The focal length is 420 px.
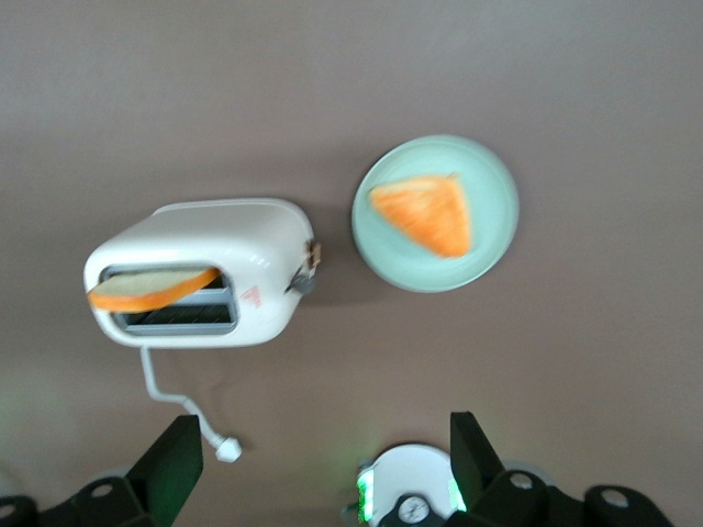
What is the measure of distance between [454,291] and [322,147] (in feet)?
0.866

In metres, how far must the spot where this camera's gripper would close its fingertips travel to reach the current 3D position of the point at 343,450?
0.632

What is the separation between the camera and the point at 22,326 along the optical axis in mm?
690

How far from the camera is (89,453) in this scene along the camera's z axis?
79.3cm

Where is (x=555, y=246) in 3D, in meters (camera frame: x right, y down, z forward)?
(0.260, -0.023, 0.552)

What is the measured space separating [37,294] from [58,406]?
229 millimetres

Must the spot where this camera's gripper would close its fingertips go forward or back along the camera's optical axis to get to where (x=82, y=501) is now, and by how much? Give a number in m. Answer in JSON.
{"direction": "back", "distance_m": 0.064}

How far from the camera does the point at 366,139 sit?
0.523 m

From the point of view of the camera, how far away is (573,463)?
0.690 metres

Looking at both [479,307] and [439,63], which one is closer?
[439,63]

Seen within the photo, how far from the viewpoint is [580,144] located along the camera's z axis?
50.0 cm

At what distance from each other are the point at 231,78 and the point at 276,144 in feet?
0.304

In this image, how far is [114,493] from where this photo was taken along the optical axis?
93 mm

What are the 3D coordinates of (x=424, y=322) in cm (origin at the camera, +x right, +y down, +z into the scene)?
(9.9, 8.4, 61.5)

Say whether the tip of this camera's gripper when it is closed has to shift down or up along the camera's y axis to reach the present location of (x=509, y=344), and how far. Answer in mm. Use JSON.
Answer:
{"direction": "down", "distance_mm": 63}

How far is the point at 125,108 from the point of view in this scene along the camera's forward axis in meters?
0.536

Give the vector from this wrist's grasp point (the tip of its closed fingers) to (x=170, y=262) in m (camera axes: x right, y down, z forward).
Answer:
(-0.180, -0.055, 0.276)

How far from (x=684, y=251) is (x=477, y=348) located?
29.3 cm

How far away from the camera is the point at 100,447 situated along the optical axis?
2.570 ft

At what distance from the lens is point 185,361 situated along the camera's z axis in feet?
2.248

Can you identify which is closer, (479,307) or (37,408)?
(479,307)

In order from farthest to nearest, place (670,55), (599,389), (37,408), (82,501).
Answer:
(37,408)
(599,389)
(670,55)
(82,501)

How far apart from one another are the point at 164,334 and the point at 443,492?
1.537ft

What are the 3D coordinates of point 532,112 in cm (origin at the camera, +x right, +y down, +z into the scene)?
(20.5, -17.8, 49.2)

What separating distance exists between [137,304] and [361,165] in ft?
0.993

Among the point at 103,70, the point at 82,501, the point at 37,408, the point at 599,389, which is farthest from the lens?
the point at 37,408

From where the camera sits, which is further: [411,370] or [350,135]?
[411,370]
